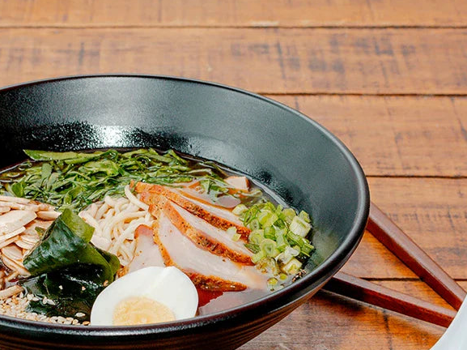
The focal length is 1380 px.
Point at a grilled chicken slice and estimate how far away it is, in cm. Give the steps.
Pixel: (193, 206)
Edge pixels: (136, 183), (249, 230)
Size in the image = √((249 - 136)² + (230 - 183)²) = 122 px
Real size ≈ 5.5 cm
Depth = focal length × real size / size in the image = 1380 × 5.5 / 122 = 62.2 cm
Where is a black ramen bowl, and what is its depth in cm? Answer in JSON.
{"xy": [157, 126], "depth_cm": 66.1}
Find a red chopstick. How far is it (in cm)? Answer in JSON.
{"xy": [457, 293], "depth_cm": 63.6}
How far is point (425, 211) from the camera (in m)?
0.706
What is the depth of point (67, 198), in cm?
63.8
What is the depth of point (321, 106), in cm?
78.5
